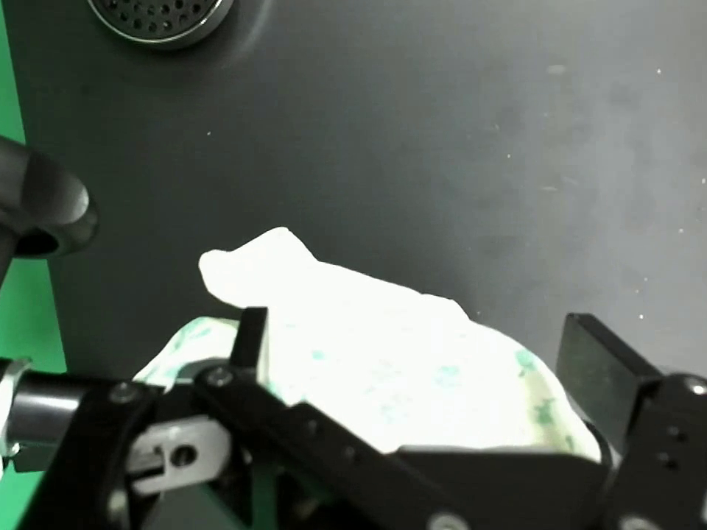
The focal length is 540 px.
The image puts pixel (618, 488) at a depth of 0.08m.
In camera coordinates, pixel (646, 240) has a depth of 0.32m.
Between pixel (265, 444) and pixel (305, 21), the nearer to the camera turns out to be pixel (265, 444).
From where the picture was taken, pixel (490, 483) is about 0.09m away.
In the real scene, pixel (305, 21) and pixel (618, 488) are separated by 0.31m, point to point.
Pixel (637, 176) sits 0.32m from the camera.
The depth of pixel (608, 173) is 0.32m.
